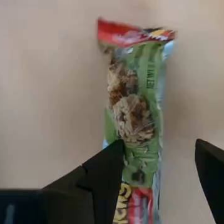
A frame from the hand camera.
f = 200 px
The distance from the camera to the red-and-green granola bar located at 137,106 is 3.9 inches.
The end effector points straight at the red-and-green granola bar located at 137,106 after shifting 0.4 inches left and 0.9 inches up.
